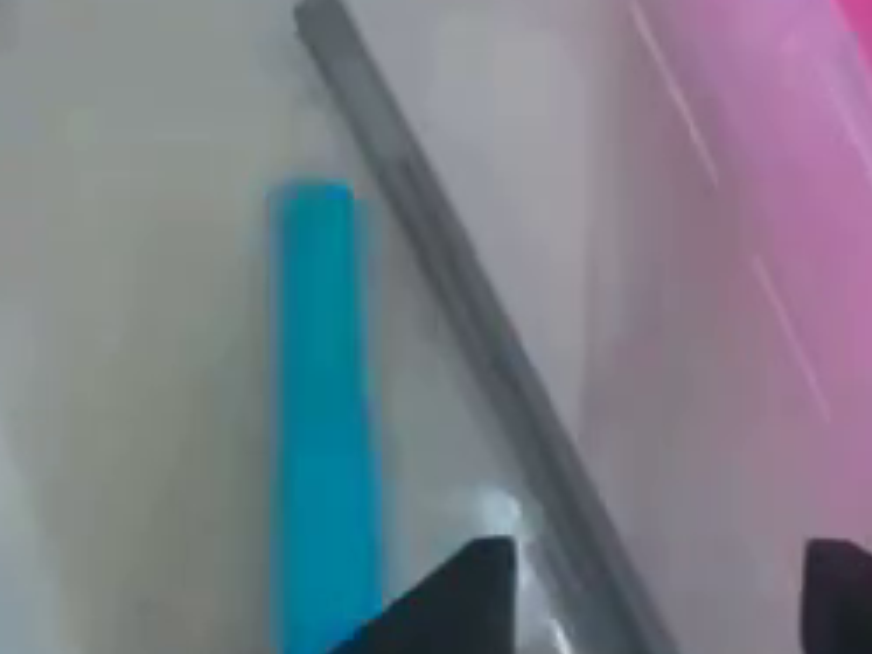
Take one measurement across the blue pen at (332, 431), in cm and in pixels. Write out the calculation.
True span ≈ 1.3 cm
Edges: (276, 432), (374, 431)
Span in pixels = sqrt((374 - 276)^2 + (432 - 431)^2) = 98 px
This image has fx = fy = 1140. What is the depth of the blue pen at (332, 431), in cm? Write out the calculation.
Distance from the camera = focal length * true span / span in pixels = 1140 * 1.3 / 98 = 15.1 cm
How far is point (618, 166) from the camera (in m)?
0.184
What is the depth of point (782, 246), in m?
0.178
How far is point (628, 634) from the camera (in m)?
0.161
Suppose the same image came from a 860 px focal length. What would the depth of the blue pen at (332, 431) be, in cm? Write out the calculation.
Distance from the camera = focal length * true span / span in pixels = 860 * 1.3 / 98 = 11.4 cm
